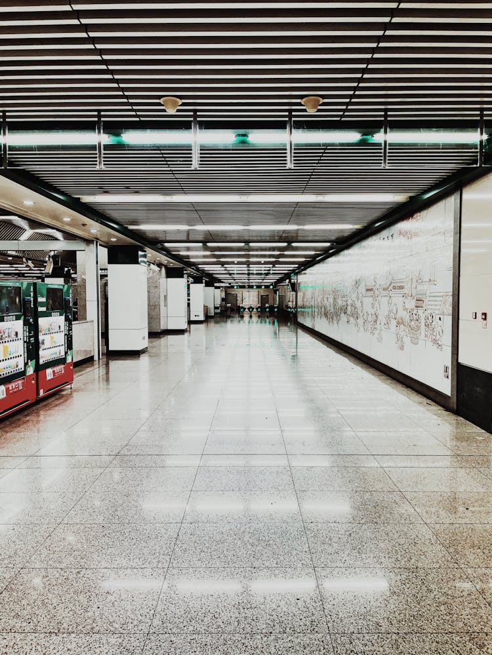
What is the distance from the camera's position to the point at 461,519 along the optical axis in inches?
120

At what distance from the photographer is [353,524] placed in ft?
9.67

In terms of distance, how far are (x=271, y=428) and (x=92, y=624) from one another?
11.3ft

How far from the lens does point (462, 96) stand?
156 inches

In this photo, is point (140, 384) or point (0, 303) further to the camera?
point (140, 384)

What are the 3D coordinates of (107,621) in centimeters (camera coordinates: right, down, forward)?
(-72, 153, 204)

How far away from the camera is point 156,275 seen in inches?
739

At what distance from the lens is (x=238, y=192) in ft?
23.2

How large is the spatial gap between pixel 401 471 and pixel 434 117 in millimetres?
3827

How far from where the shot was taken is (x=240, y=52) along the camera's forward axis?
3.27 metres

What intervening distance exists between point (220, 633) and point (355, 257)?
36.9 feet

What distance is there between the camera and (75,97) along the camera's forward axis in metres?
3.99

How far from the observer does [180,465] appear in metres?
4.03

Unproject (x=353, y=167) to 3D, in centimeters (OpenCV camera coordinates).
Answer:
(155, -232, 571)

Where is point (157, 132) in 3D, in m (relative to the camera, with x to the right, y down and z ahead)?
(-1.05, -2.31, 4.66)

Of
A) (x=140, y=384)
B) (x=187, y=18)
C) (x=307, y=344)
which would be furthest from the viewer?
(x=307, y=344)

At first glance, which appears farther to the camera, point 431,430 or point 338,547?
point 431,430

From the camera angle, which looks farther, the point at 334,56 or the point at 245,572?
the point at 334,56

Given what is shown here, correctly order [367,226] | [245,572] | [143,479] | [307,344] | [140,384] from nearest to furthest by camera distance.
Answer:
[245,572], [143,479], [140,384], [367,226], [307,344]

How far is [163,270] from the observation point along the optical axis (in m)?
19.1

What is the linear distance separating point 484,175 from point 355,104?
235cm

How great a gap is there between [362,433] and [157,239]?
9488 mm

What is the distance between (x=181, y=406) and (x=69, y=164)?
3.88 metres
